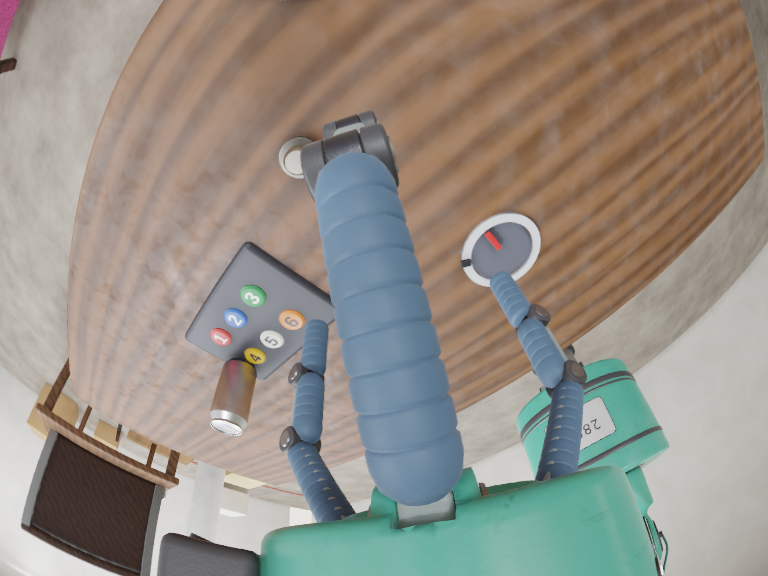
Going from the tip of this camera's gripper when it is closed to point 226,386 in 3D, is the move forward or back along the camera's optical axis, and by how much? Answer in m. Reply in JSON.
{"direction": "forward", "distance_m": 0.267}

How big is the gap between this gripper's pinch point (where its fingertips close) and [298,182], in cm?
21.6

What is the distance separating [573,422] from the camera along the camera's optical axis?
3.91 inches

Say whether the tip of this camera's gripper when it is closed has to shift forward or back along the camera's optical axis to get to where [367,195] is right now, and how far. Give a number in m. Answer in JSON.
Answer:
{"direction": "back", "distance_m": 0.126}

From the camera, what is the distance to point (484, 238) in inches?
15.68

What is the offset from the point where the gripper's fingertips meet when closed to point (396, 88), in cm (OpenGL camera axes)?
(0.7, 19.0, -10.0)

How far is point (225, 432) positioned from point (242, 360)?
0.431 feet

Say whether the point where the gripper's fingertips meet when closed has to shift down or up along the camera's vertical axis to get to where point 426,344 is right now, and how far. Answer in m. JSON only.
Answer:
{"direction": "down", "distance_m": 0.025}

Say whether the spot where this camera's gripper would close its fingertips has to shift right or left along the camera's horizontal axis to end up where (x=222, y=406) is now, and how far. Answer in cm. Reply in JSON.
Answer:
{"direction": "left", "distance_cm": 25.8}

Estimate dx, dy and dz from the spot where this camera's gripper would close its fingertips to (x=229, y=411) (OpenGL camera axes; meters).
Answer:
(-0.245, -0.208, -0.235)

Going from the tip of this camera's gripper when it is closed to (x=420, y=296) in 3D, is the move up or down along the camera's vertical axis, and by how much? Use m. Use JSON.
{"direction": "down", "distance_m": 0.018}

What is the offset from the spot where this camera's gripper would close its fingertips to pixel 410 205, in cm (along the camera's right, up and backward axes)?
(2.6, 8.3, -18.8)

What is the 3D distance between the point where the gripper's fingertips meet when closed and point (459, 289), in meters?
0.298

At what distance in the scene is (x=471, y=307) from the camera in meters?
0.478

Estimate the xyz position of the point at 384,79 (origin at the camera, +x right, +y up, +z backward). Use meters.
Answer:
(0.001, 0.214, -0.268)

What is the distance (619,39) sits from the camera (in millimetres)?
217

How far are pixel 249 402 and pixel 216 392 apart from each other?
0.059 m

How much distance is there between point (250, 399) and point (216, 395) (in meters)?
0.059

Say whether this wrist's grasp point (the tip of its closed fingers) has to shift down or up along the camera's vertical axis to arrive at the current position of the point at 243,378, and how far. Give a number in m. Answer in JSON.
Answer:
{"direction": "down", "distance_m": 0.169}

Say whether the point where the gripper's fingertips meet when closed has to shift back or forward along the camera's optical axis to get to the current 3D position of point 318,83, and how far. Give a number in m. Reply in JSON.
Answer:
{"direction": "forward", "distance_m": 0.089}
